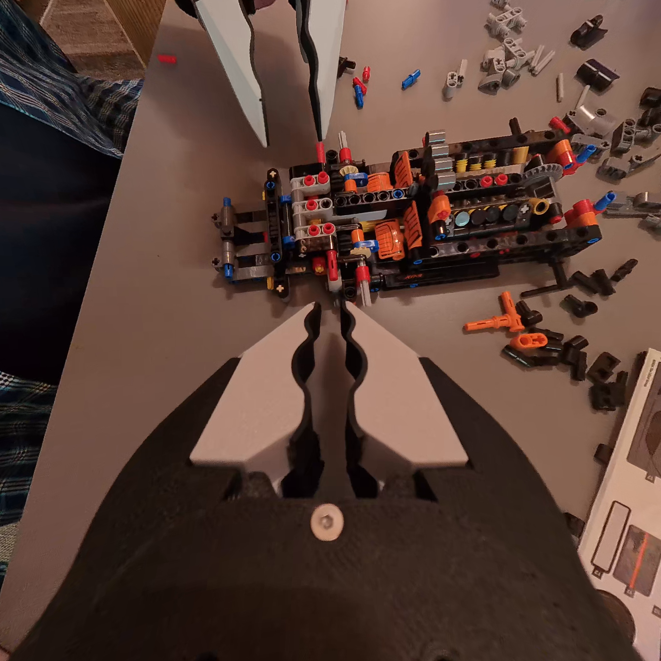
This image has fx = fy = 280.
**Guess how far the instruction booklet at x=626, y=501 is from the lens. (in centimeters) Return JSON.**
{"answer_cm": 13.5}

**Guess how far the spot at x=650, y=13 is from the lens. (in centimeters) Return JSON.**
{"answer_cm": 21.9}

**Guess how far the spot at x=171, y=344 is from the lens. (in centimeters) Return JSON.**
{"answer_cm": 17.6}

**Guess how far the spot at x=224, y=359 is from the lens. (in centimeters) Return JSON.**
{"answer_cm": 17.1}

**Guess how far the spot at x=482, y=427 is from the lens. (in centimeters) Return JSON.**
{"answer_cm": 7.1}

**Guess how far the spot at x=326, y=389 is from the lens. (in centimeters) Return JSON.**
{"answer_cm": 16.3}

